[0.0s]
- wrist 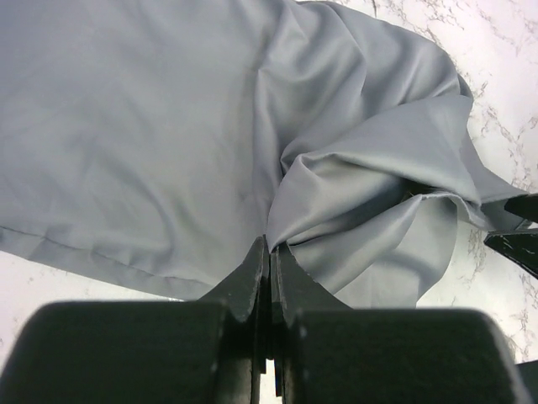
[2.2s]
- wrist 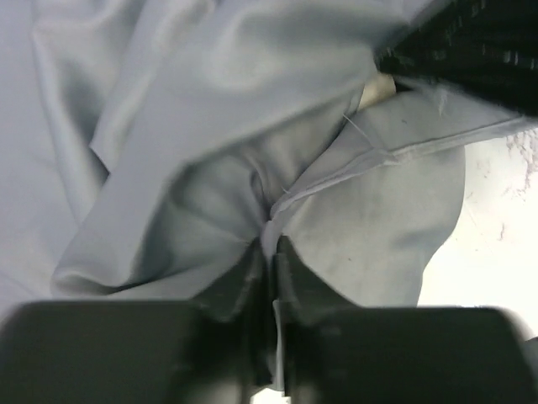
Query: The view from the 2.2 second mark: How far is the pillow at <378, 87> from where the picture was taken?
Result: 181 mm
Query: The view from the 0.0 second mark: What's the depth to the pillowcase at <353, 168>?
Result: 185 mm
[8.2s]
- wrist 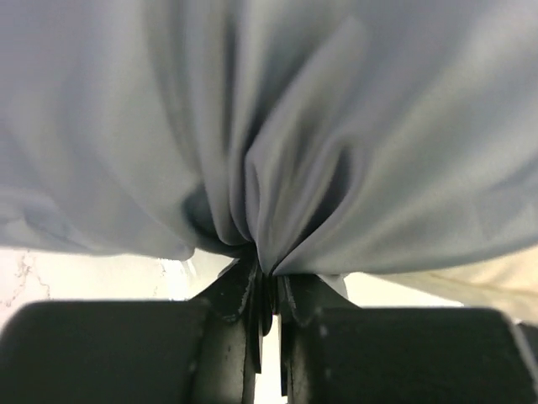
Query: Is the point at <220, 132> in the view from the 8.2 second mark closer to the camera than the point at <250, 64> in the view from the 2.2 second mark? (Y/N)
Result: Y
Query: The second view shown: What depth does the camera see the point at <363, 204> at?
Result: 185 mm
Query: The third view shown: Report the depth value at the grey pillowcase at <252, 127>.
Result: 105 mm
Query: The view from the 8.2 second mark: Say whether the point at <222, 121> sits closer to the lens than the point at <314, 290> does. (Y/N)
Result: N
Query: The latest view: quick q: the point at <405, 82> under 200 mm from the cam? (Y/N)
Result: Y
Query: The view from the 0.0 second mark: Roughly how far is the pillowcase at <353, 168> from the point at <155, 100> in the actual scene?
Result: 205 mm
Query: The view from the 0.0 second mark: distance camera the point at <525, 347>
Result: 381 mm
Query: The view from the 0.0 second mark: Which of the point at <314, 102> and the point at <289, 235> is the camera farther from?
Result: the point at <314, 102>
